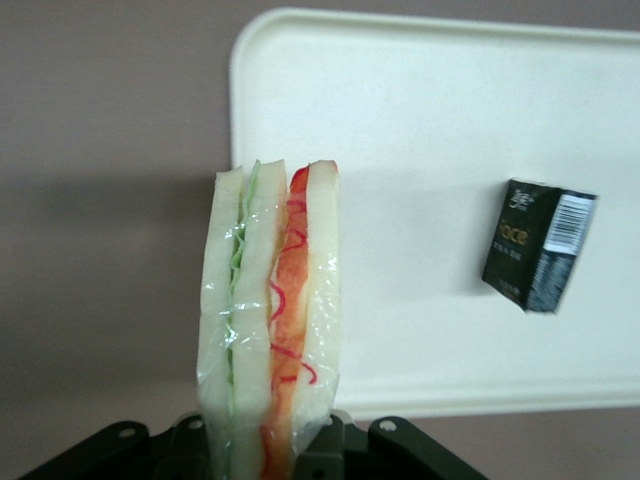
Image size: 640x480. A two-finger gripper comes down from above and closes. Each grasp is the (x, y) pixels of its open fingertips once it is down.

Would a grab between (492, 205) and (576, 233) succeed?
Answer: Yes

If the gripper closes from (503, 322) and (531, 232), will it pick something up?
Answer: No

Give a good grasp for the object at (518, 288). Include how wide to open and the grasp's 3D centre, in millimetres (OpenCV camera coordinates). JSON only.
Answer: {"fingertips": [[505, 304], [549, 177]], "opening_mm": 88, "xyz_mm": [135, -1, 256]}

